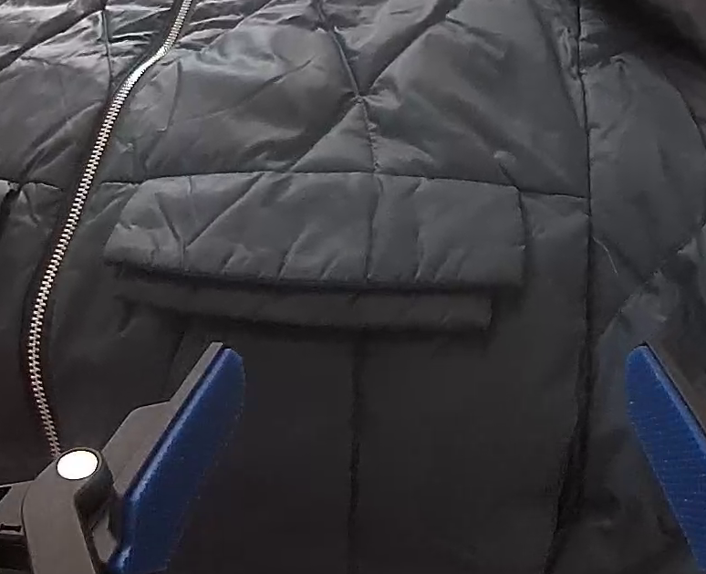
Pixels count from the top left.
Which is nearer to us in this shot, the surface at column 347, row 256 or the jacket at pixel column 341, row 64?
The surface at column 347, row 256, by the look of it.
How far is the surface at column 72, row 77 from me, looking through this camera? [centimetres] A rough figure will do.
I'd estimate 25 centimetres.
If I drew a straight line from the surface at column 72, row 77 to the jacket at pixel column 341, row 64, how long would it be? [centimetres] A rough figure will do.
Roughly 14 centimetres.
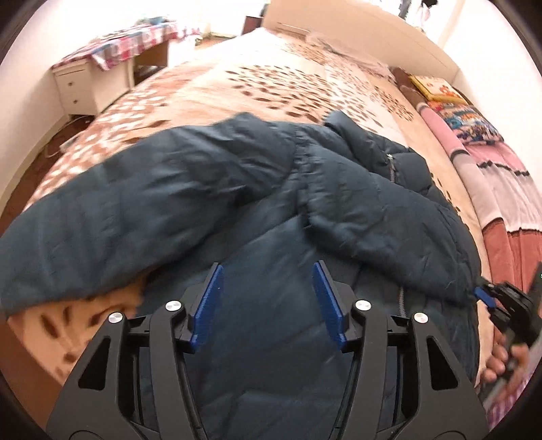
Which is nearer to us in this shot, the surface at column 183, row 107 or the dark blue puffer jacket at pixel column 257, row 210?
The dark blue puffer jacket at pixel column 257, row 210, by the look of it.
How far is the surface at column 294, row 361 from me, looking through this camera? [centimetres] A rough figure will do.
I'd estimate 13 centimetres.
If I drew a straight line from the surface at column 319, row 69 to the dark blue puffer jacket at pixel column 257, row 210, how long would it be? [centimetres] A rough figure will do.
Roughly 75 centimetres.
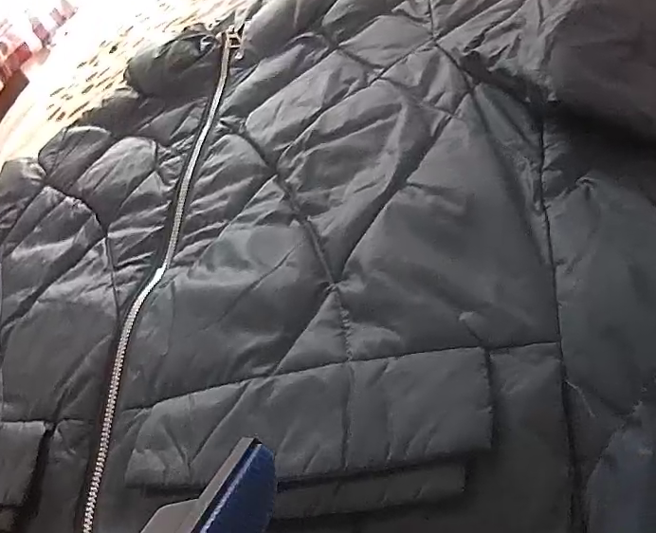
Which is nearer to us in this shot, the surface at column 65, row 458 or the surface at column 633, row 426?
The surface at column 633, row 426, by the look of it.
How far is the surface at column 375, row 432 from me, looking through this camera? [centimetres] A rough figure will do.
I'd estimate 19 centimetres.
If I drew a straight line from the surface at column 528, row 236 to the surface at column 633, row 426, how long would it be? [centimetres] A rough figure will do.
Roughly 9 centimetres.
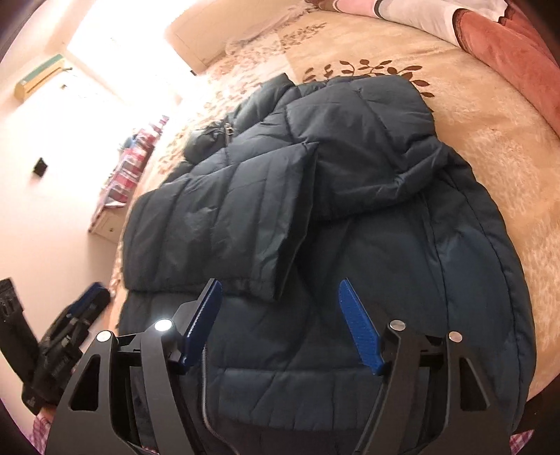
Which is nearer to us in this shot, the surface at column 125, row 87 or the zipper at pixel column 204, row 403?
The zipper at pixel column 204, row 403, by the look of it.
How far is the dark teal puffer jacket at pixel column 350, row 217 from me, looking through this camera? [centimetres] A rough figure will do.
I'd estimate 17 centimetres.
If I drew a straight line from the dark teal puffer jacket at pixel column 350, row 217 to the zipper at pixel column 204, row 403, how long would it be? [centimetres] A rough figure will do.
Roughly 22 centimetres.
